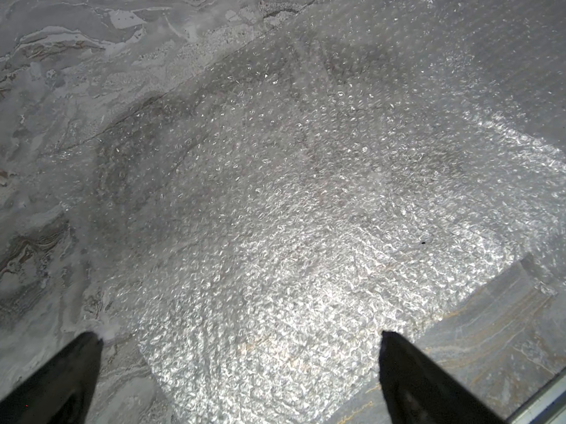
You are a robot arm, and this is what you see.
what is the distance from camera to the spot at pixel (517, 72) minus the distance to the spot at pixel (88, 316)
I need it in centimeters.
My estimate is 10.1 cm.

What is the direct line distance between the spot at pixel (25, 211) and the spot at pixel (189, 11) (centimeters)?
Around 24.1 cm.

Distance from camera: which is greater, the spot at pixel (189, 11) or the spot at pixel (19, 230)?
The spot at pixel (189, 11) lies farther out.

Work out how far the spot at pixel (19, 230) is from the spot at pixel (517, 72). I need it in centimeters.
Somewhere around 51.4 cm.

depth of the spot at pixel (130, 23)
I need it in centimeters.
That's 26.3 cm.

